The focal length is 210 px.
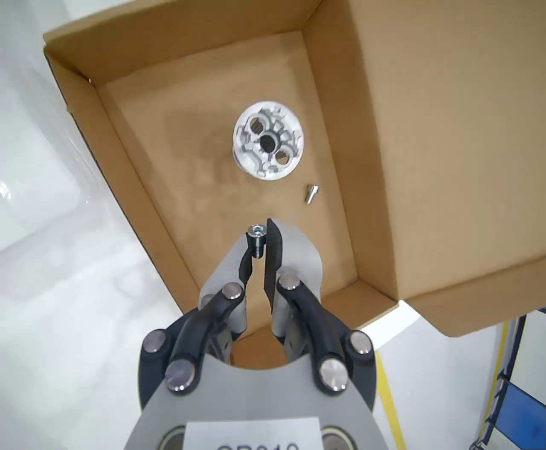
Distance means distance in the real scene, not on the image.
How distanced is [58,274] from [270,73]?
0.29m

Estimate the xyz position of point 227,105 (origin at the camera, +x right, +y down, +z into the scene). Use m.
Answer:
(-0.041, -0.110, 0.197)

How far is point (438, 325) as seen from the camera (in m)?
0.20

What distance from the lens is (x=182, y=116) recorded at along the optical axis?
18.8 cm

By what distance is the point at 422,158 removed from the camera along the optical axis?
0.18 metres

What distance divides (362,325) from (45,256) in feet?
1.07

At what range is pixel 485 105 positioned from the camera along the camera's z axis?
15.9 centimetres

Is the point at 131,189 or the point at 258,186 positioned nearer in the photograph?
the point at 131,189

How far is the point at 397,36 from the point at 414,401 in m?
2.20

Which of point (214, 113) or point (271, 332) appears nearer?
point (214, 113)

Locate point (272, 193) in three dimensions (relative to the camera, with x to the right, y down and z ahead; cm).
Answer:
(0.2, -2.7, 22.8)

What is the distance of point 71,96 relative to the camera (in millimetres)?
123

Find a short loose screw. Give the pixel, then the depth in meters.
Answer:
(311, 192), 0.236 meters

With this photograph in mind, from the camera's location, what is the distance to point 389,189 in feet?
0.62

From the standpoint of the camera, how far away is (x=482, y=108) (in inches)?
6.32

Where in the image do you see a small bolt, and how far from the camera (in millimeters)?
(257,240), 115 millimeters

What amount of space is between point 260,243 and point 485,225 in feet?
0.79

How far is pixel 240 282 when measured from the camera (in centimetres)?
8.9

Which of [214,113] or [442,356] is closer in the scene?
[214,113]
